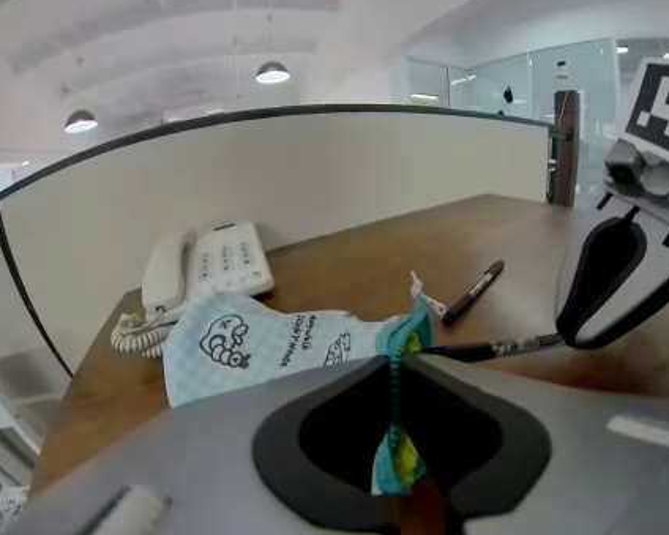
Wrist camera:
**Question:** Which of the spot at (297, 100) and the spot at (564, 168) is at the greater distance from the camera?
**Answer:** the spot at (297, 100)

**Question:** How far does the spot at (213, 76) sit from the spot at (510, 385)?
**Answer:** approx. 227.7 inches

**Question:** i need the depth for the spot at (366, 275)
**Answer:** approx. 13.2 inches

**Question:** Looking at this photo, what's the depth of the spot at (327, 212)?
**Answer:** approx. 20.0 inches

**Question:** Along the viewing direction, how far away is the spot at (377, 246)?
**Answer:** approx. 16.4 inches

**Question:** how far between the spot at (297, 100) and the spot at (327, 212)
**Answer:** approx. 200.6 inches

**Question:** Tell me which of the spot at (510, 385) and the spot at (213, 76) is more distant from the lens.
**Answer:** the spot at (213, 76)

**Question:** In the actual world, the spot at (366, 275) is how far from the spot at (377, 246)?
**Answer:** approx. 3.9 inches

